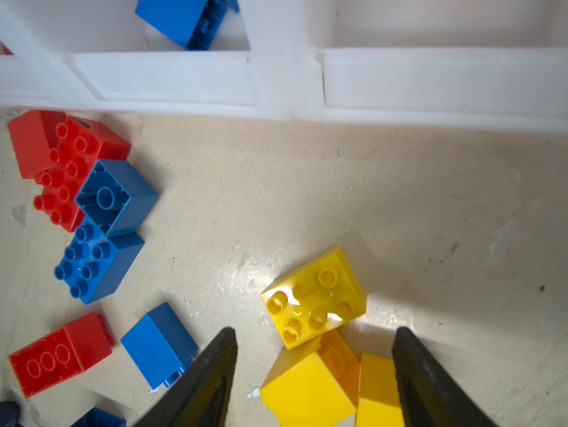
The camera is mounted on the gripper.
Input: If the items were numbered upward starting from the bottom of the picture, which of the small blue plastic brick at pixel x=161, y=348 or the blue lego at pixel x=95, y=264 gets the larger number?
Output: the blue lego
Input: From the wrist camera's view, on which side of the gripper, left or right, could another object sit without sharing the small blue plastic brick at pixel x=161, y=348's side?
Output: right
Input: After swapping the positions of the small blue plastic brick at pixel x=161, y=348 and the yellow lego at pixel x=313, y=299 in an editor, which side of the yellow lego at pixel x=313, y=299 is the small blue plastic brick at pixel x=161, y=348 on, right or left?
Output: right
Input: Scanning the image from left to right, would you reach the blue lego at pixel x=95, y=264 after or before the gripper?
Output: before
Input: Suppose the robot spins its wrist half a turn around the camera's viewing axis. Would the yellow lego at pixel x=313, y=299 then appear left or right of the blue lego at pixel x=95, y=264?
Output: left
